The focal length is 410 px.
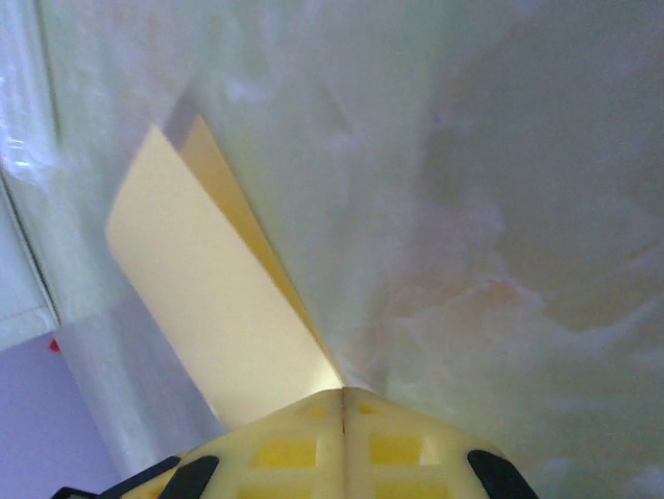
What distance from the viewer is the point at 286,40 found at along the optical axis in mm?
81

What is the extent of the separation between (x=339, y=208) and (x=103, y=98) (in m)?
0.125

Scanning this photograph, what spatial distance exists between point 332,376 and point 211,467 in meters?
0.051

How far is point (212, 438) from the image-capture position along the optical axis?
0.681 feet

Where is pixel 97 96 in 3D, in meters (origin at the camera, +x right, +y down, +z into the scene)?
(-0.093, -0.061, 0.161)

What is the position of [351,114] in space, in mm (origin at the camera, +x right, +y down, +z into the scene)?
(4, -25, 75)

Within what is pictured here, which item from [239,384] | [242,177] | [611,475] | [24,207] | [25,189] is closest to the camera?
[611,475]

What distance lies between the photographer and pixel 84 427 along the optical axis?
64.9cm

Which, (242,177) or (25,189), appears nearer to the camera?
(242,177)

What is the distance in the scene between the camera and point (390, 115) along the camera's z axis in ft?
0.228

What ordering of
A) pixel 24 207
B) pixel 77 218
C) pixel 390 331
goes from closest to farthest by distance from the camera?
pixel 390 331 < pixel 77 218 < pixel 24 207

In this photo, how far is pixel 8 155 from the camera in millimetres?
202

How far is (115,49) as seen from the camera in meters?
0.136

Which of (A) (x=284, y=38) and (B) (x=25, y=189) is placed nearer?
(A) (x=284, y=38)

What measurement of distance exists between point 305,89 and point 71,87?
15.1 centimetres

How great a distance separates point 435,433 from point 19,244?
1.660 feet

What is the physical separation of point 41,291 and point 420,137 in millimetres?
523

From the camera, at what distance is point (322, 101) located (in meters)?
0.079

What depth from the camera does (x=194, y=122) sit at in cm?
11.5

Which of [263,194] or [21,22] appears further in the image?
[21,22]

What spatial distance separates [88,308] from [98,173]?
0.181m

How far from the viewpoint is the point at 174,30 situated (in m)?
0.107

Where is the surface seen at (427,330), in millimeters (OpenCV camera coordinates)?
(19, 16, 80)
